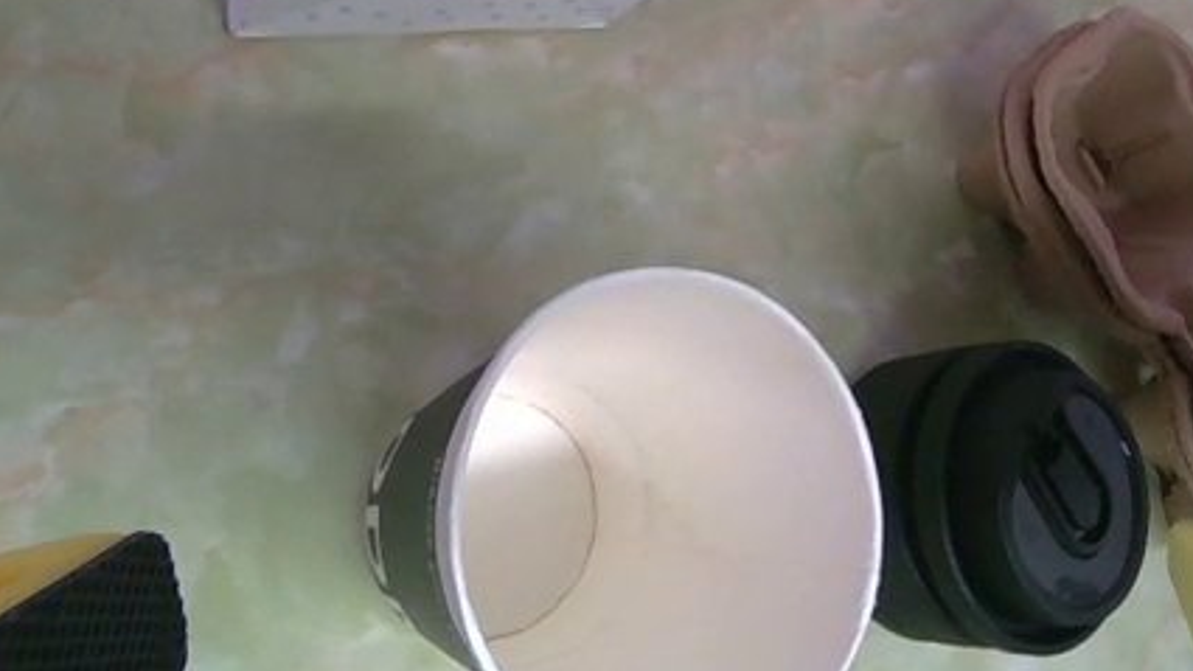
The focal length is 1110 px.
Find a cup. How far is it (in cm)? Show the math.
Location: (1014, 478)
Edges: (992, 347), (1021, 652)
Apparent size = sqrt((1021 - 992)^2 + (652 - 347)^2) = 306 px
True size ≈ 8.5 cm
Distance from the camera = focal length * true size / apparent size = 1110 * 8.5 / 306 = 30.8 cm
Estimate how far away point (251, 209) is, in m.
0.278
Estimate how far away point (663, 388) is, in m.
0.256
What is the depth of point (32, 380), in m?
0.244
